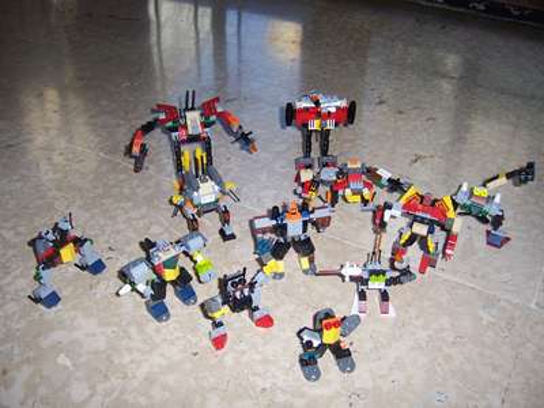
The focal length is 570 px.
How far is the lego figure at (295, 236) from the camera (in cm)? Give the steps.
Edges: (249, 223), (330, 223)
Actual size: about 8.5 cm
Size in pixels = 330 - 249 = 81 px
Depth = focal length * actual size / size in pixels = 570 * 8.5 / 81 = 59.8 cm
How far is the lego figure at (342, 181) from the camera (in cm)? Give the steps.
Edges: (294, 163), (391, 177)
Actual size: about 11.5 cm
Size in pixels = sqrt((391 - 294)^2 + (177 - 163)^2) = 98 px
Depth = focal length * actual size / size in pixels = 570 * 11.5 / 98 = 66.9 cm
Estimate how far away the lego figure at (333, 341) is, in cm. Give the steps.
Edges: (318, 310), (318, 380)
Actual size: about 6.3 cm
Size in pixels = 380 - 310 = 70 px
Depth = focal length * actual size / size in pixels = 570 * 6.3 / 70 = 51.3 cm
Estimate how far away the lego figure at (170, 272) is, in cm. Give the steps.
Edges: (118, 273), (213, 273)
Actual size: about 9.5 cm
Size in pixels = 213 - 118 = 95 px
Depth = focal length * actual size / size in pixels = 570 * 9.5 / 95 = 57.0 cm
